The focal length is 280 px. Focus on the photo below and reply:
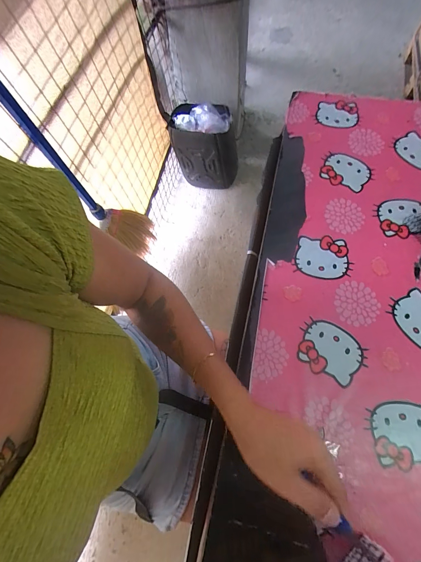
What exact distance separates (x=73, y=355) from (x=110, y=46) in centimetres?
104.7

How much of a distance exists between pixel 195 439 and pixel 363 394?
0.294 meters

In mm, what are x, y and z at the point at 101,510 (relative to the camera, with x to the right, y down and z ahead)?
(-418, 879, 1072)

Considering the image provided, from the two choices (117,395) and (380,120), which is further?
(380,120)

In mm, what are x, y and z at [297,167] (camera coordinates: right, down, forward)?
(160, -208, 513)

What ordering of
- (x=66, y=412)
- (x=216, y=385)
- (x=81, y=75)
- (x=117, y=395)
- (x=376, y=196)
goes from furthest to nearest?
(x=81, y=75) → (x=376, y=196) → (x=216, y=385) → (x=117, y=395) → (x=66, y=412)

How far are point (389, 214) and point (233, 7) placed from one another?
1.228m

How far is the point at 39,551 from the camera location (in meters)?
0.185

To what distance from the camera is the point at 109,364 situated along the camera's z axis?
233 mm

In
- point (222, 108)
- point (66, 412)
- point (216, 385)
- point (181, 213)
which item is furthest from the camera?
point (181, 213)

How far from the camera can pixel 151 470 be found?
470 millimetres

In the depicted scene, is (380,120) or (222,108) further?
(222,108)

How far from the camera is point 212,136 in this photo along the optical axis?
132.3 centimetres

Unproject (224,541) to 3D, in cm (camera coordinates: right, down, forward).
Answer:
(1.6, 29.4, 31.5)

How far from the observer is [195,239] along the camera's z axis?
151.0 cm

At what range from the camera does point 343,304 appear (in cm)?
40.8

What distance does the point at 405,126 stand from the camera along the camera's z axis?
531mm

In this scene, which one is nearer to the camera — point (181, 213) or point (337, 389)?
point (337, 389)

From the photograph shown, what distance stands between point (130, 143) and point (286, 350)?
1.012 metres

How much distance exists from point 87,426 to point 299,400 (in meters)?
0.263

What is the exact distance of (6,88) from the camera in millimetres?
569

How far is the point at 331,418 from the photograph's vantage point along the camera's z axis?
0.355m

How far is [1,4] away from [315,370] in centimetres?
87.0
